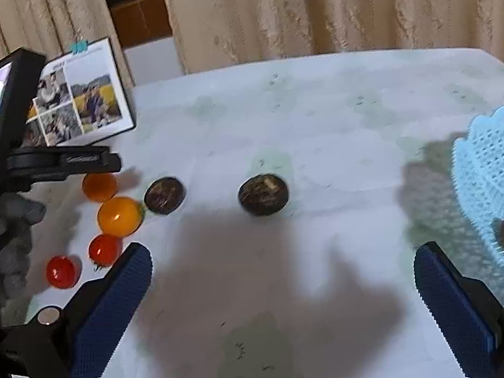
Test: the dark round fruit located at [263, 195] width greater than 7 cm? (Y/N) N
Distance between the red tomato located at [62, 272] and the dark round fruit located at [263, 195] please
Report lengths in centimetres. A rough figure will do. 18 cm
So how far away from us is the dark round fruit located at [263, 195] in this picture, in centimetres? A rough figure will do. 26 cm
